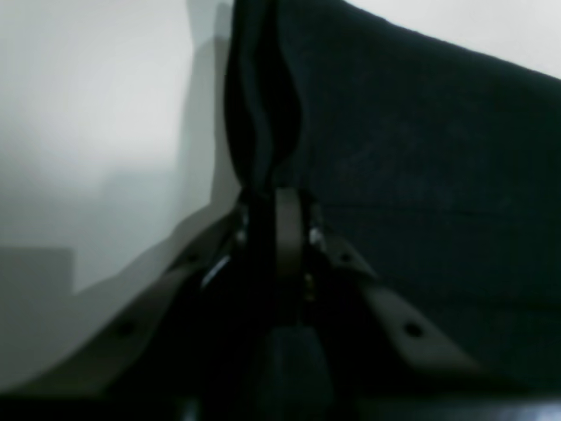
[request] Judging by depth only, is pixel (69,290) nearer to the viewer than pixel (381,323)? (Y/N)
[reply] N
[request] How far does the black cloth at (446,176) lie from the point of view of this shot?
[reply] approximately 5.6 inches
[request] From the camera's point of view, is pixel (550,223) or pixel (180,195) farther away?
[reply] pixel (550,223)
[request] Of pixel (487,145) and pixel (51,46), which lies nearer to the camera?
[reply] pixel (51,46)
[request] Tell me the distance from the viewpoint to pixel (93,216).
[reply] approximately 4.4 inches
